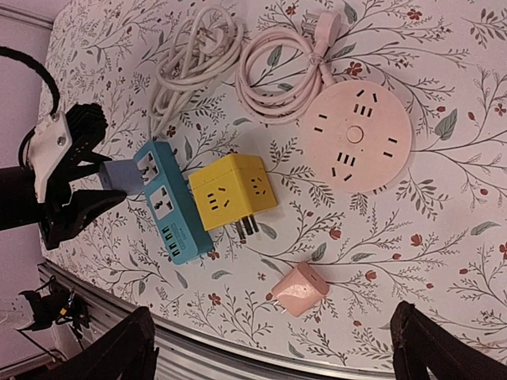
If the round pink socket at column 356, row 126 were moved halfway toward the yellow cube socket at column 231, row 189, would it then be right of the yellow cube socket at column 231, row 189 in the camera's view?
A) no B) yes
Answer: B) yes
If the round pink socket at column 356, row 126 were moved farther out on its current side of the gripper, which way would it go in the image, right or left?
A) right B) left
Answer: A) right
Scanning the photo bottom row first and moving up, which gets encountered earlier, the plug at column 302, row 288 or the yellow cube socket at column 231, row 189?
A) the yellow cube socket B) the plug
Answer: B) the plug
